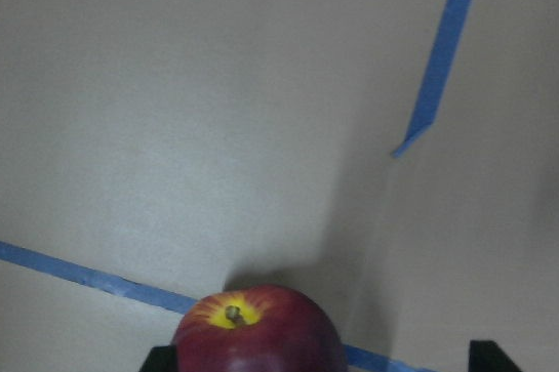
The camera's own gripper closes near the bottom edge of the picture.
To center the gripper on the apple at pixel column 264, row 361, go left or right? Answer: For the apple at pixel column 264, row 361, it's left.
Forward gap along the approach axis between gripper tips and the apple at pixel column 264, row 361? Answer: Approx. 0.012 meters.
